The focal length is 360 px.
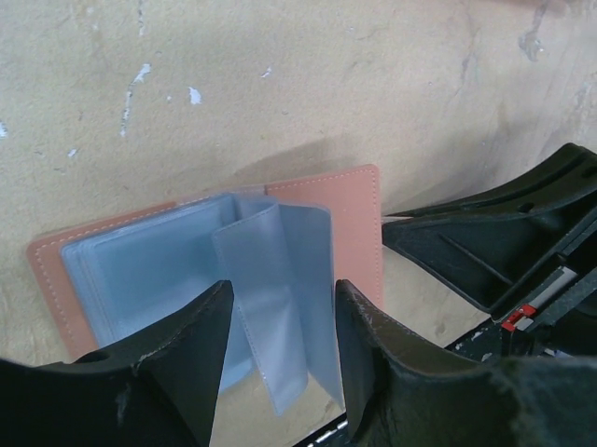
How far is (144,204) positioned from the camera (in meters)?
0.155

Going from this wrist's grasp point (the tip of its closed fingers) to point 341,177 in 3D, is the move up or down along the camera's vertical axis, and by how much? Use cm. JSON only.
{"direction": "up", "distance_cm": 5.0}

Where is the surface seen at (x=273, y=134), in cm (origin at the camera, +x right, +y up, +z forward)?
(-1.5, 4.6, 18.0)

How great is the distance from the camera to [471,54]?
245mm

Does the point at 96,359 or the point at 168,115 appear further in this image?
the point at 168,115

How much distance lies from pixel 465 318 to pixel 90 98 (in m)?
0.333

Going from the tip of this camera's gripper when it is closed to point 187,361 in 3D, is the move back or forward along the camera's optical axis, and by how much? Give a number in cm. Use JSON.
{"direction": "back", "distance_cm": 6.4}

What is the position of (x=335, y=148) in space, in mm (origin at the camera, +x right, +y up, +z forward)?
(18, 44, 203)

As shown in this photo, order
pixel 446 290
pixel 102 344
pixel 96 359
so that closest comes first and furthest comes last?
pixel 96 359
pixel 102 344
pixel 446 290

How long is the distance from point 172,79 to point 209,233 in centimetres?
6.7

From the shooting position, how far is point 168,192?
0.159 meters

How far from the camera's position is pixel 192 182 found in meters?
0.164

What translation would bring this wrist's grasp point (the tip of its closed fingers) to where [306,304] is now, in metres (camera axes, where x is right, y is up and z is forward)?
(0.010, -0.011, 0.017)

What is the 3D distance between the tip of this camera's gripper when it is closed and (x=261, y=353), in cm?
4.0

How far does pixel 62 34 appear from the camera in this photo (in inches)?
4.96

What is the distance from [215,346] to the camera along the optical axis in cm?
11.4

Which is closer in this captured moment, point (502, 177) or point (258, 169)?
point (258, 169)

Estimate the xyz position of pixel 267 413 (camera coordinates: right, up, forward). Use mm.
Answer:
(-23, -117, 227)

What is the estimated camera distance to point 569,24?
0.990 feet

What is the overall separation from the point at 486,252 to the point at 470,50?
0.139 metres

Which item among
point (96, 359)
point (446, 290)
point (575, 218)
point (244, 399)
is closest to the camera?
point (96, 359)

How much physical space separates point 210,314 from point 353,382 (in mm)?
45

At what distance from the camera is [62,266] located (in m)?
0.144

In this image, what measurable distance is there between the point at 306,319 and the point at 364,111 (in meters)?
0.121

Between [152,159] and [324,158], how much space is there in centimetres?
9.0

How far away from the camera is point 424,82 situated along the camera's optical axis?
8.95 inches

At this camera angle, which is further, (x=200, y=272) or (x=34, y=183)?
(x=200, y=272)
